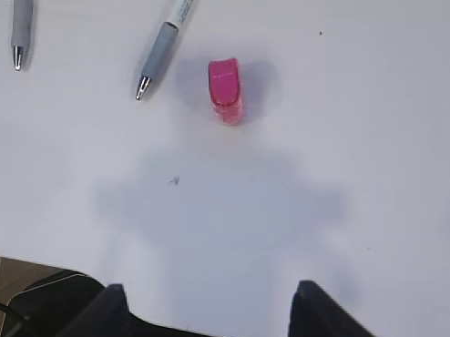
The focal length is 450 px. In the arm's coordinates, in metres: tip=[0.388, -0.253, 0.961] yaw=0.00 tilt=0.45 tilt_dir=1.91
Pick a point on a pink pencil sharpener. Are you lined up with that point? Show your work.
Pink pencil sharpener: pixel (223, 72)
Where the gripper would land: (243, 238)
Offset right in the picture: about -0.011 m
Offset up in the picture: about 0.105 m
Picture right, in the arm's axes = (cos(yaw), sin(yaw)) = (cos(0.00), sin(0.00)) = (1.000, 0.000)
Picture up, in the arm's axes = (-sin(yaw), cos(yaw)) = (0.000, 1.000)
Move = offset right * picture right + offset up * picture up = -0.011 * (1.000, 0.000) + 0.105 * (0.000, 1.000) = (-0.011, 0.105) m
New position = tip + move = (0.388, -0.253) + (-0.011, 0.105) = (0.377, -0.148) m
Length of the move = sqrt((-0.011)^2 + 0.105^2) = 0.106 m
Lined up (within 0.02 m)? 0.106 >= 0.02, so no
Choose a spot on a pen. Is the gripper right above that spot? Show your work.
Pen: pixel (165, 41)
Where the gripper would land: (243, 238)
Offset right in the picture: about -0.054 m
Offset up in the picture: about 0.134 m
Picture right, in the arm's axes = (cos(yaw), sin(yaw)) = (cos(0.00), sin(0.00)) = (1.000, 0.000)
Picture up, in the arm's axes = (-sin(yaw), cos(yaw)) = (0.000, 1.000)
Move = offset right * picture right + offset up * picture up = -0.054 * (1.000, 0.000) + 0.134 * (0.000, 1.000) = (-0.054, 0.134) m
New position = tip + move = (0.388, -0.253) + (-0.054, 0.134) = (0.334, -0.119) m
Length of the move = sqrt((-0.054)^2 + 0.134^2) = 0.144 m
Lined up (within 0.02 m)? 0.144 >= 0.02, so no
